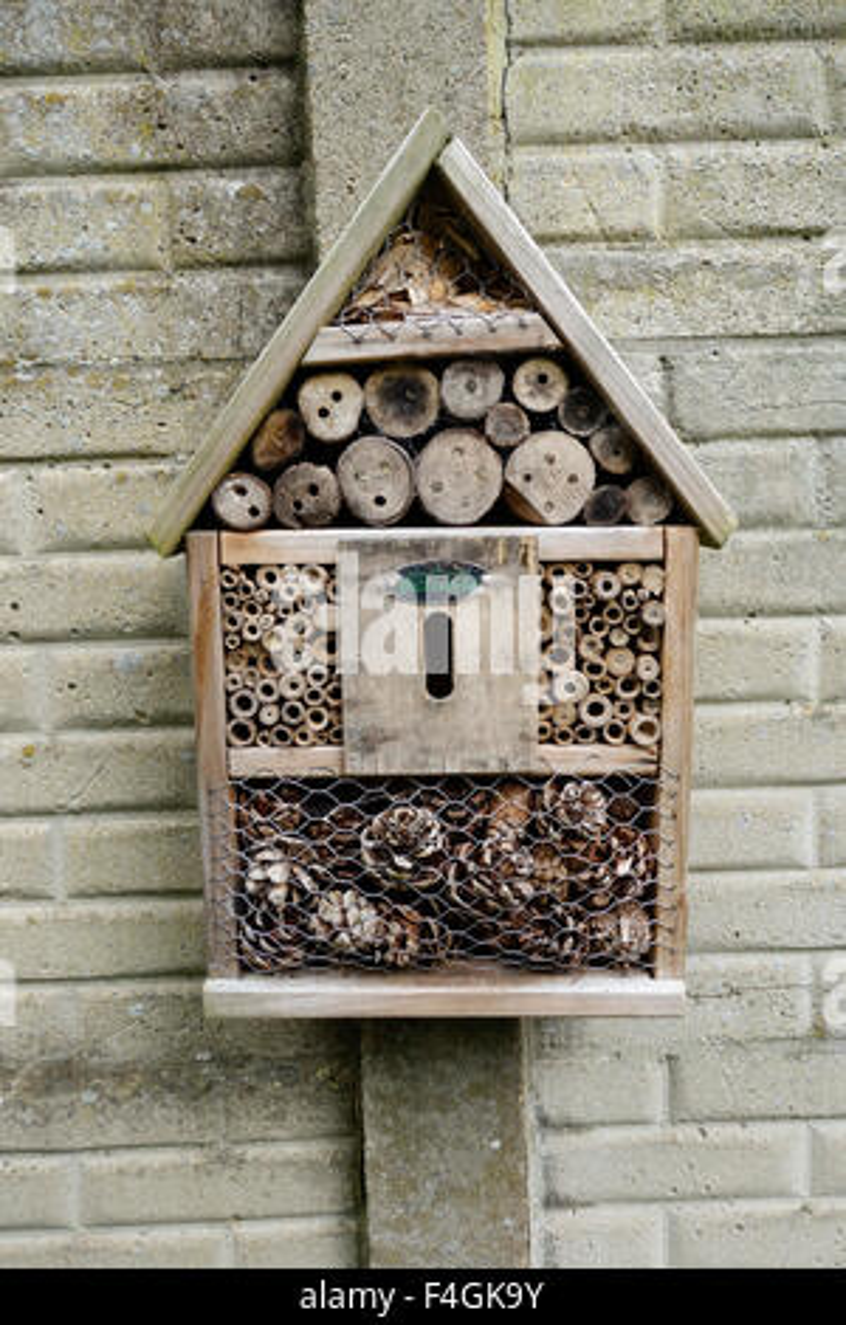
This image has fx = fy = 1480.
The physical length of the wooden shelf at x=441, y=996 comes to roughly 0.272 meters.
The wooden shelf at x=441, y=996 is at a depth of 0.840 meters.
The depth of the wood slice at x=458, y=477 is 0.803 meters.
The width of the wooden insect hotel frame is 0.275 meters.
The estimated depth of the wooden insect hotel frame from the camera is 0.828 meters.
